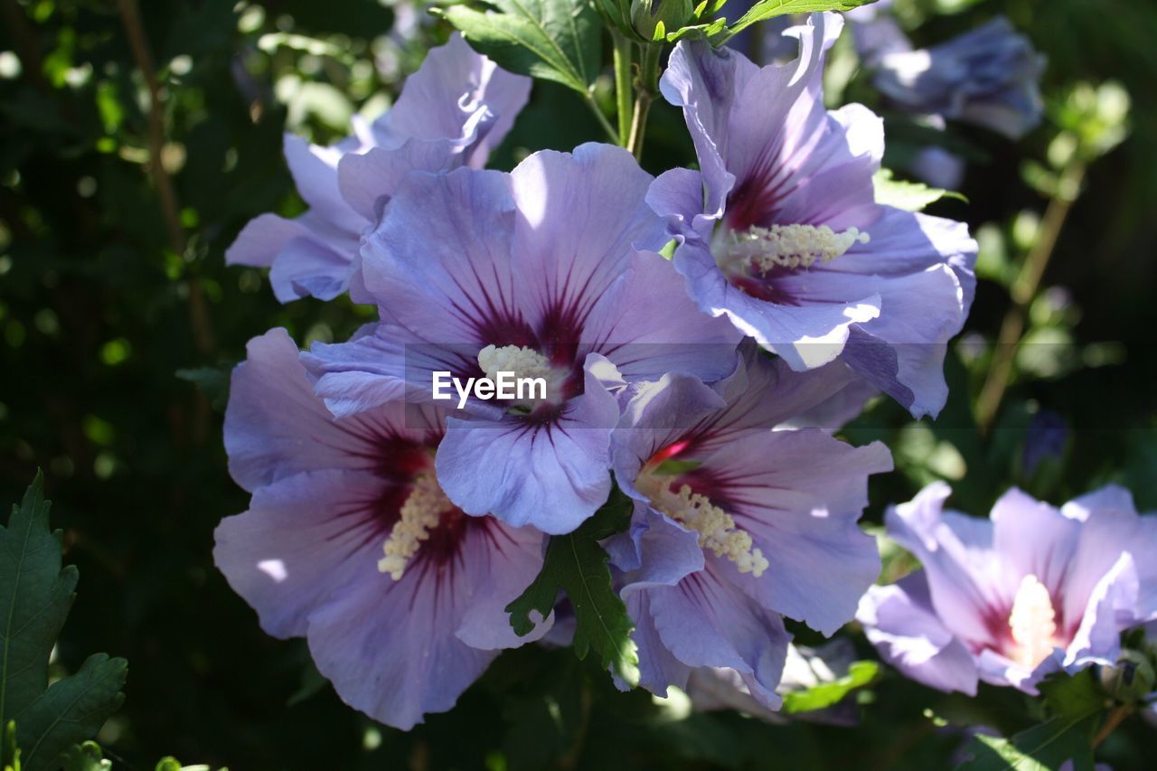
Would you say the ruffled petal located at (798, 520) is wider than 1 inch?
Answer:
Yep.
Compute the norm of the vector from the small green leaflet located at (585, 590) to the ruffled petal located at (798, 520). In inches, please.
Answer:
2.9 inches.
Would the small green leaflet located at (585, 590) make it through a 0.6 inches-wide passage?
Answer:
Nope.
